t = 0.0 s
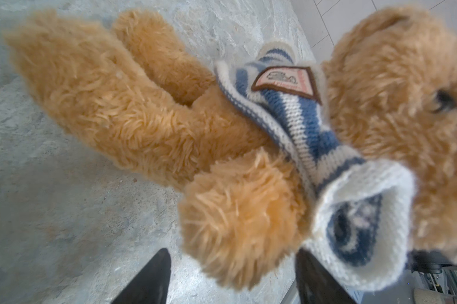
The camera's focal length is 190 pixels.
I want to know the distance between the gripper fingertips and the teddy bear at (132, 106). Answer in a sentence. Distance is 0.095m.
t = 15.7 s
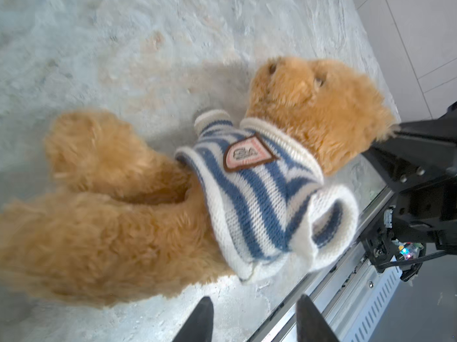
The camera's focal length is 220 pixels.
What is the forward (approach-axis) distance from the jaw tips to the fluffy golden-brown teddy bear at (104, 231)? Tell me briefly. Still 0.030m.
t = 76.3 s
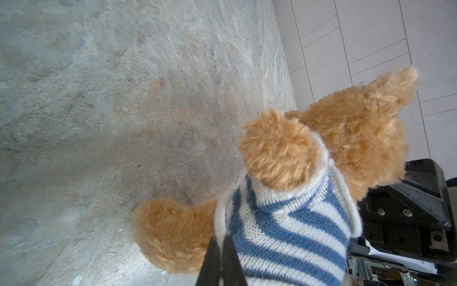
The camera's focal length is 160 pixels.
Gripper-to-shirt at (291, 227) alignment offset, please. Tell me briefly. 0.043m to the right and 0.007m up, roughly.
